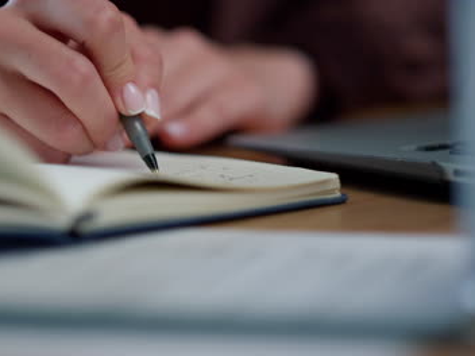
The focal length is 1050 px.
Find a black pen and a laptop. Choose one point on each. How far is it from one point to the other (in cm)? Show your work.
Black pen: pixel (141, 139), depth ≈ 50.9 cm
Laptop: pixel (371, 146), depth ≈ 55.1 cm
Gap in the image plane ≈ 11.9 cm
Depth gap = 55.1 − 50.9 = 4.2 cm
Distance = √(gap in the image plane² + depth gap²) = √(11.9² + 4.2²) = 12.6 cm
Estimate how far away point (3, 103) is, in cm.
52.1
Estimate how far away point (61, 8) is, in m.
0.493
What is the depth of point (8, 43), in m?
0.501
